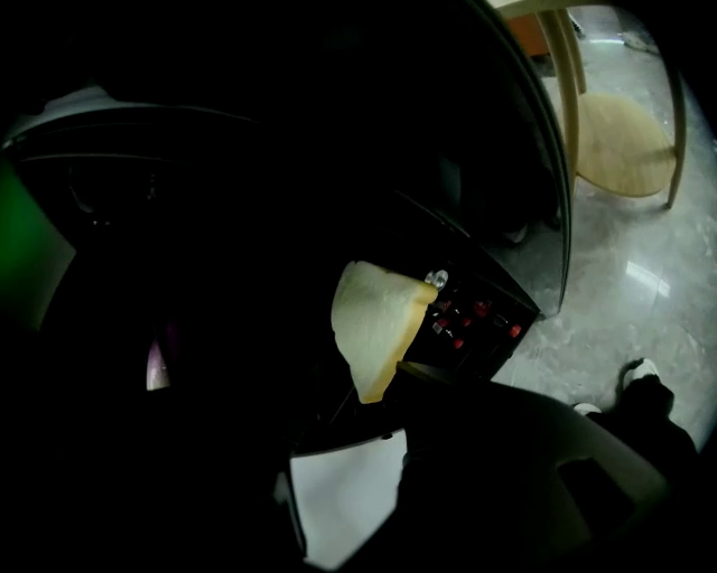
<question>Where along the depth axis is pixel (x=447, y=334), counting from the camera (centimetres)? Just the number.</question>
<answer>44.3</answer>
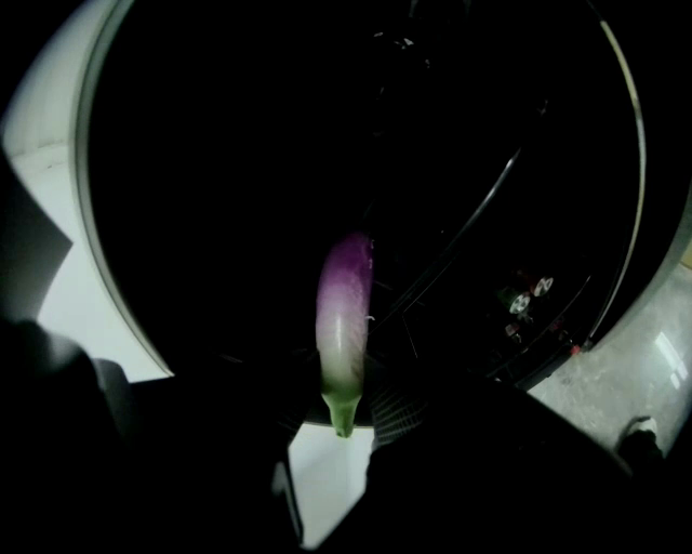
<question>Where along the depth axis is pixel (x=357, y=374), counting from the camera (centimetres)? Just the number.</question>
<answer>9.1</answer>
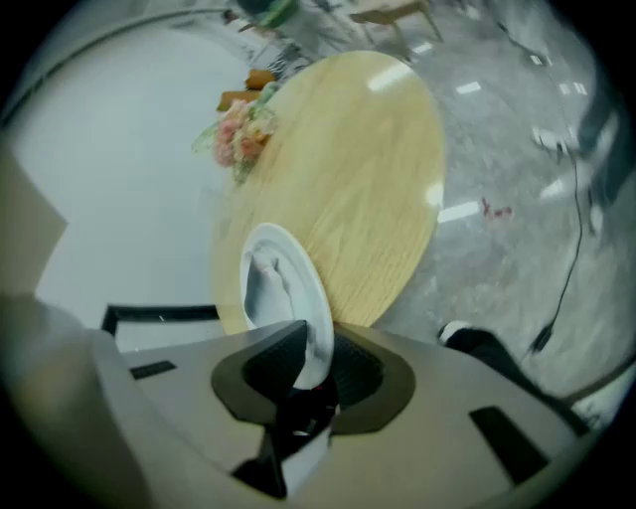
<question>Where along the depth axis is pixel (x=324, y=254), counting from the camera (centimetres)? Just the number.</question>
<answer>11.8</answer>
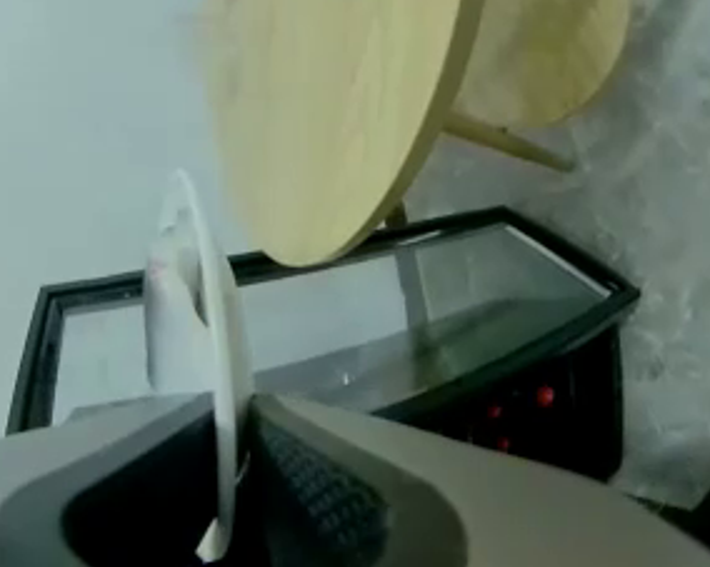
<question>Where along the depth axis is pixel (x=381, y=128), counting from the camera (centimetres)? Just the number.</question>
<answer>19.4</answer>
